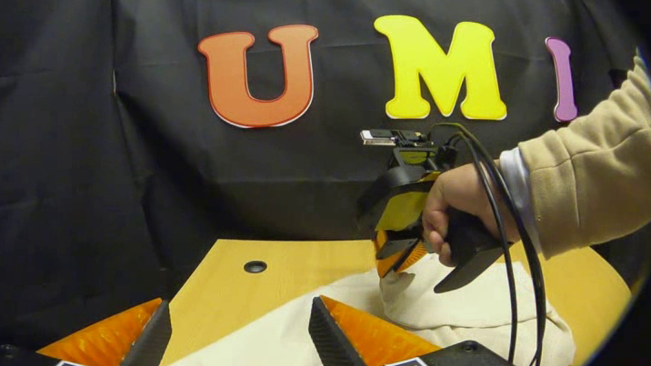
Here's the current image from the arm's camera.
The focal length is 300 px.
Ranking pixel (323, 73) and the counter near (228, 285) by distance from the camera, which comes out farther?
Answer: Pixel (323, 73).
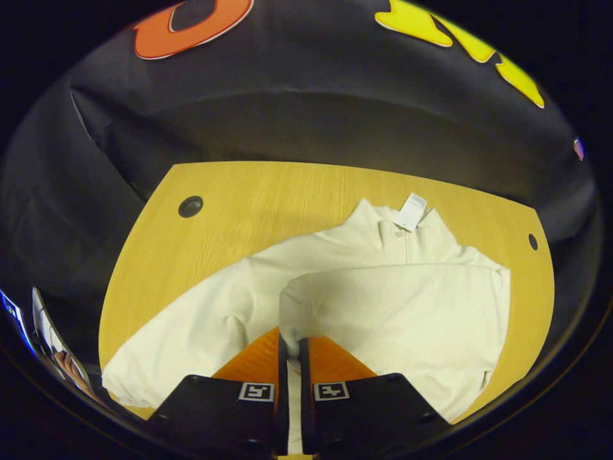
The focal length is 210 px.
Ranking pixel (121, 216) and pixel (396, 250) by distance from the camera, which comes out farther?
Answer: Pixel (121, 216).
